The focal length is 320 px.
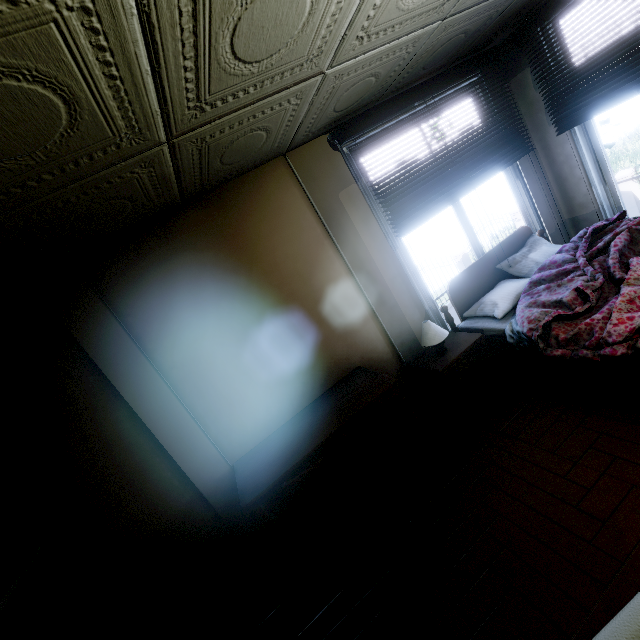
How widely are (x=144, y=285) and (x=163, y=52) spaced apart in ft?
5.76

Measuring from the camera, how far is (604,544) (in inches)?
63.0

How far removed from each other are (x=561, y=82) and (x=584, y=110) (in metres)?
0.36

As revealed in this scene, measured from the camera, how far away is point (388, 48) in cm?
205

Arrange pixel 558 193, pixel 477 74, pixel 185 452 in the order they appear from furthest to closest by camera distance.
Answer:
pixel 558 193, pixel 477 74, pixel 185 452

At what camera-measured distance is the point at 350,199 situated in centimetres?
306

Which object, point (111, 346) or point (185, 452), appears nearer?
point (111, 346)

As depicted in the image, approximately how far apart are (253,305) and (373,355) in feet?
4.17

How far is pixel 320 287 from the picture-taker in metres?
2.97

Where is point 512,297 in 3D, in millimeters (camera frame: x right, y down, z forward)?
(1840, -215, 3059)

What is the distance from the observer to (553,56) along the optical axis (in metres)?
3.25

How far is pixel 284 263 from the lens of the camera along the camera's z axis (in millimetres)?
2855

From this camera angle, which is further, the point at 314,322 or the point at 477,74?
the point at 477,74

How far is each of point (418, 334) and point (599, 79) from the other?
9.34 ft

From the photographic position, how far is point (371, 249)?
3143 millimetres

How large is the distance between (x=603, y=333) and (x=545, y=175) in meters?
2.84

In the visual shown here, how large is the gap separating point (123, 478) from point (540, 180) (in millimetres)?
5305

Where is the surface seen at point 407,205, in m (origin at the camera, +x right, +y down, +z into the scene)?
(0.81, -1.07, 2.98)

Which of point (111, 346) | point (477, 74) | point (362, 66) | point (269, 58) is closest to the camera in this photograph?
point (269, 58)

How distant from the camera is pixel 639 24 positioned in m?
2.57

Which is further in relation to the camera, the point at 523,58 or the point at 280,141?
the point at 523,58

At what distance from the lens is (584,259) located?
273 centimetres

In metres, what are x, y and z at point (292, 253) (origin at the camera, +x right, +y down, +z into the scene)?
(-0.25, -0.60, 2.88)
